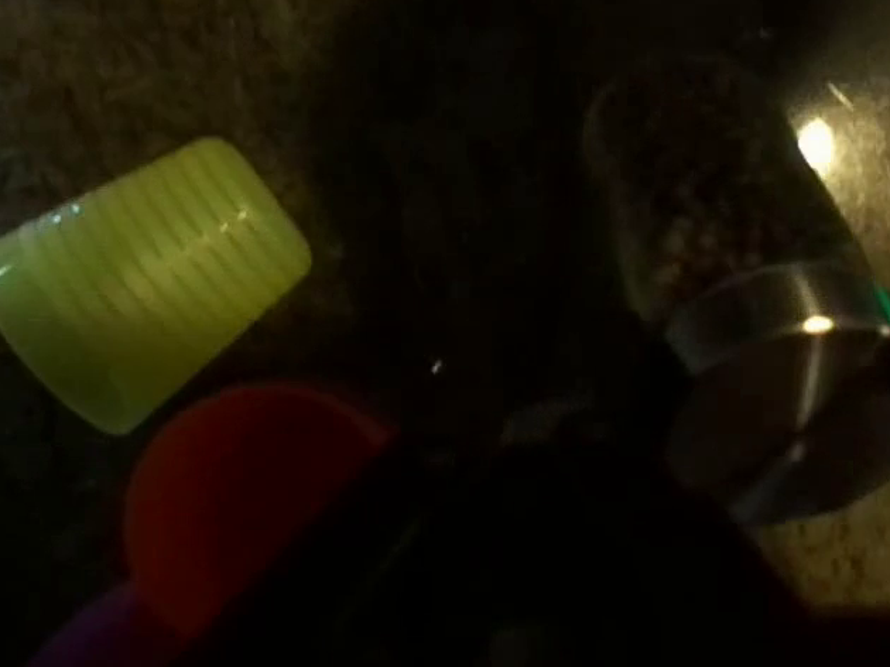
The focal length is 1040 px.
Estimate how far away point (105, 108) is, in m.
0.387
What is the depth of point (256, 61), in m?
0.390
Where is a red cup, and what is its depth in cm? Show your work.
Location: (264, 450)
Edge pixels: (131, 582), (320, 390)
Span in pixels = √((320 - 131)² + (582 - 390)²) = 269 px
Actual span ≈ 7.4 cm
Depth = focal length · actual span / span in pixels = 1040 · 7.4 / 269 = 28.6 cm
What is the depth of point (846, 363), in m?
0.148
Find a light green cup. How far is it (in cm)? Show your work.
Location: (126, 283)
Edge pixels: (24, 362), (262, 183)
Span in pixels = √((262 - 24)² + (362 - 183)²) = 298 px
Actual span ≈ 9.6 cm
Depth = focal length · actual span / span in pixels = 1040 · 9.6 / 298 = 33.5 cm
